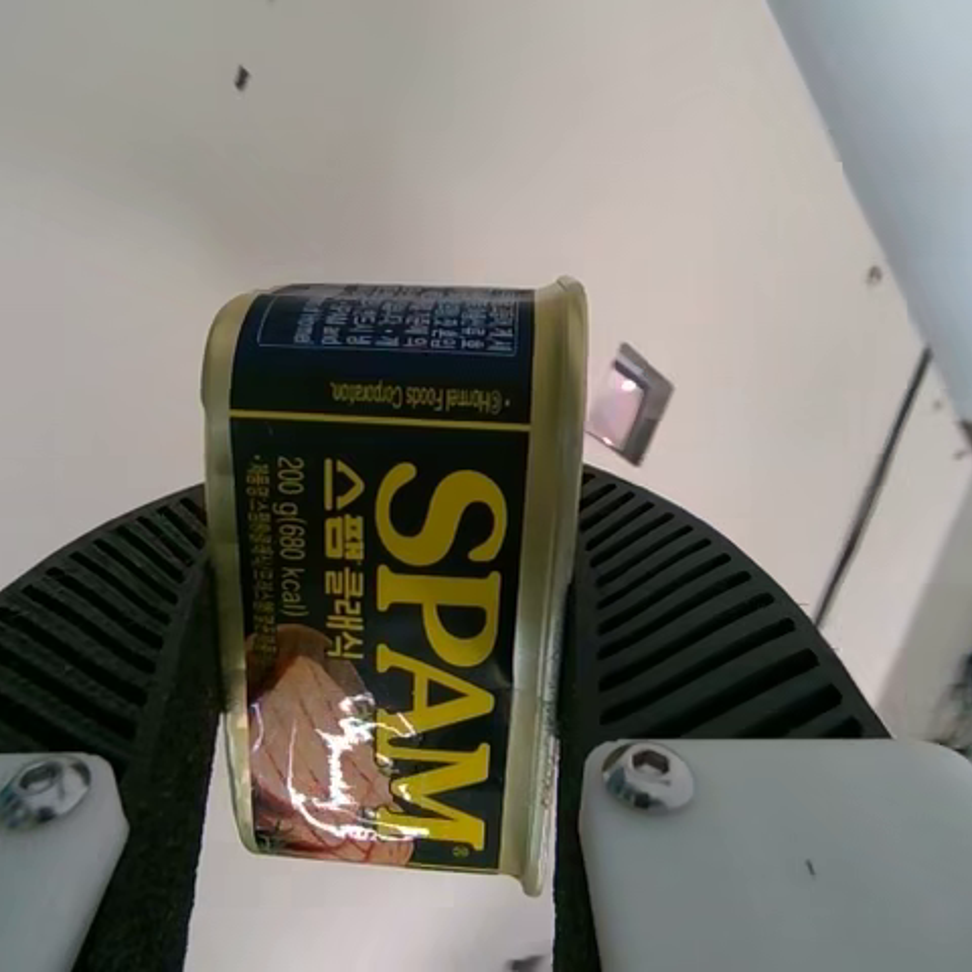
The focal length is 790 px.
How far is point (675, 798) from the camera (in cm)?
6.4
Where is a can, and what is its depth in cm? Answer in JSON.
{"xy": [397, 426], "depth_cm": 9.8}
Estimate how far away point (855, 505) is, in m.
0.69
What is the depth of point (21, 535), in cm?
23.8
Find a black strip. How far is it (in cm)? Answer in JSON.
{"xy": [924, 363], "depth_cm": 72.3}
